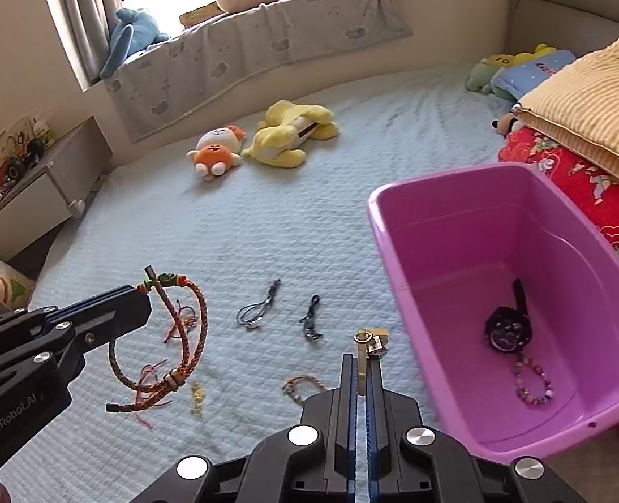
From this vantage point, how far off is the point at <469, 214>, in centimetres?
46.6

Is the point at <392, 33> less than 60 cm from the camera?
Nope

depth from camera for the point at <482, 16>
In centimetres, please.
108.4

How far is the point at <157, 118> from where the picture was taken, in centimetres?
122.1

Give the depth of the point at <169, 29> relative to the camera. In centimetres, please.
137.5

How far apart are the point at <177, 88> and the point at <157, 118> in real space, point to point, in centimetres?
14.6

